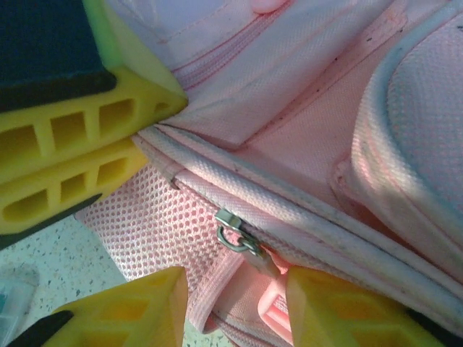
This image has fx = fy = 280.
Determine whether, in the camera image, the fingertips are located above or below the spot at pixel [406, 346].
The fingertips appear above the spot at pixel [406, 346] in the camera image.
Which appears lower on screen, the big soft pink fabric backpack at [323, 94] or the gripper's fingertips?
The gripper's fingertips are lower in the photo.
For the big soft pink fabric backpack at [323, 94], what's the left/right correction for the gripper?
Looks like 3.3 centimeters to the right.
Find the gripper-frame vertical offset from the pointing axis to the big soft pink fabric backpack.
5.3 centimeters up in the tool frame.
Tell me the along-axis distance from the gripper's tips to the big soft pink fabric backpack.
4.2 centimeters or so.
